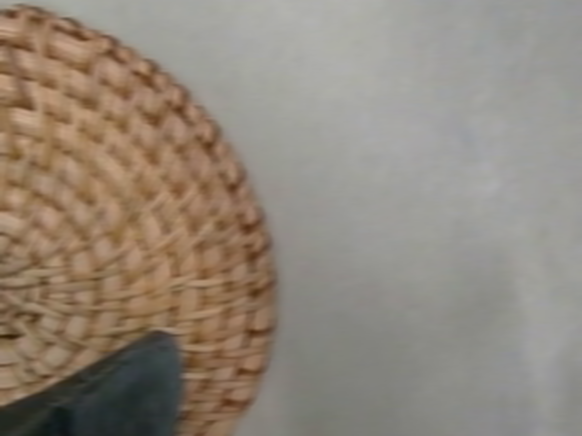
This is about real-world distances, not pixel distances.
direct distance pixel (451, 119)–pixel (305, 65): 1.3 in
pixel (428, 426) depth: 6.7 in
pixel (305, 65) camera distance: 6.3 in
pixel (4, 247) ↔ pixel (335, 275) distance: 2.6 in
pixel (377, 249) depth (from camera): 6.5 in
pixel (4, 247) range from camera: 6.1 in
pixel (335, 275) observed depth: 6.5 in
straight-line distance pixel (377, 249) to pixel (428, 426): 1.7 in
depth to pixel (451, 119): 6.5 in
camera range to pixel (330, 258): 6.5 in
